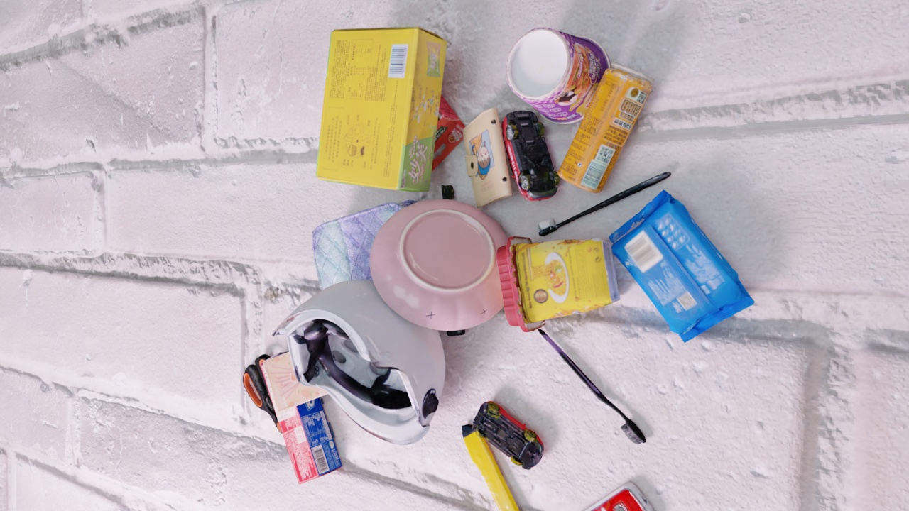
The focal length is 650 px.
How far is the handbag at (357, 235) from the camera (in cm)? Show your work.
Endpoints: (321, 288), (413, 200)
True size ≈ 18.7 cm
Size in the image = √((413 − 321)² + (288 − 200)²) = 127 px
Distance = focal length × true size ÷ size in the image = 650 × 18.7 ÷ 127 = 95.7 cm
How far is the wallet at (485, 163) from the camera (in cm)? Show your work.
Endpoints: (478, 115), (494, 201)
True size ≈ 11.6 cm
Size in the image = √((494 − 478)² + (201 − 115)²) = 87 px
Distance = focal length × true size ÷ size in the image = 650 × 11.6 ÷ 87 = 86.7 cm
